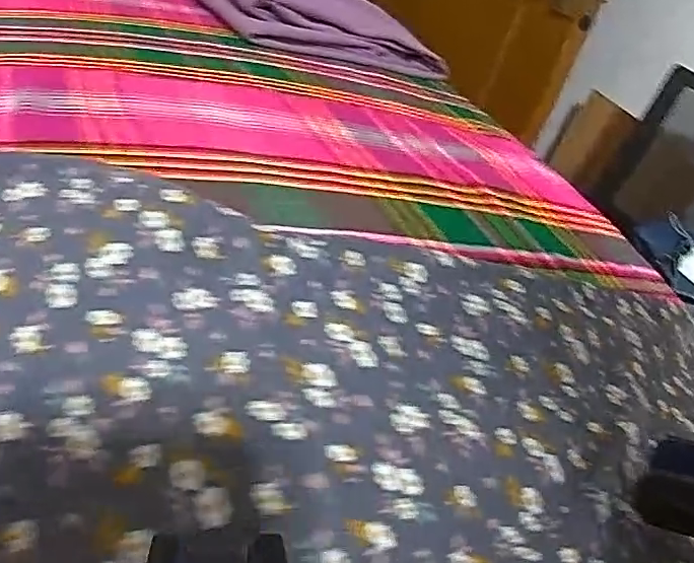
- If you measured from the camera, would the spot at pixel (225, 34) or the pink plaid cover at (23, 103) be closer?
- Going with the pink plaid cover at (23, 103).
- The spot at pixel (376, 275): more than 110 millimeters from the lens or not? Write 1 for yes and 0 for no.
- 1
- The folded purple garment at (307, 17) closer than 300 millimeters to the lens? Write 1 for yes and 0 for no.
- 0
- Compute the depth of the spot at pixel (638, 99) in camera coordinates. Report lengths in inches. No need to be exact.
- Depth: 44 inches.
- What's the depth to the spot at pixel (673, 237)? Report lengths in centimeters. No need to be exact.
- It's about 82 centimeters away.
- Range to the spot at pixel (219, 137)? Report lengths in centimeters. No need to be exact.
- Somewhere near 31 centimeters.
